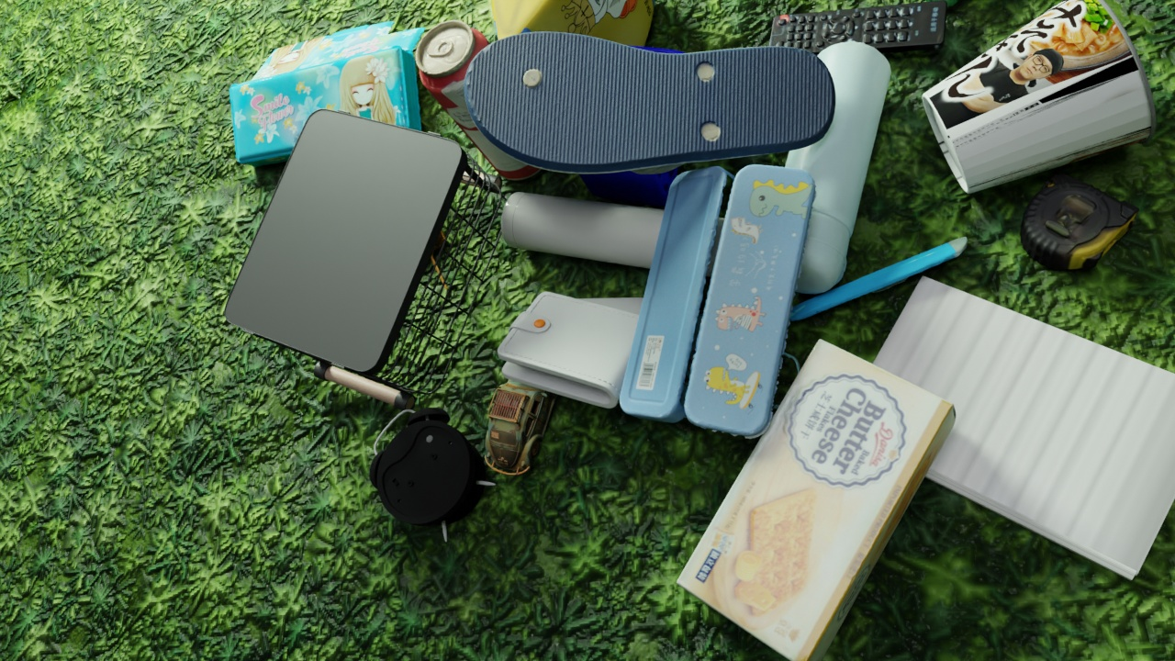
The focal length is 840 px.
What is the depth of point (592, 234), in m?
0.720
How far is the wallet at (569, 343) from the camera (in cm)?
72.3
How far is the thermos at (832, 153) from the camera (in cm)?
69.2
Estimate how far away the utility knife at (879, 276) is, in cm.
67.3
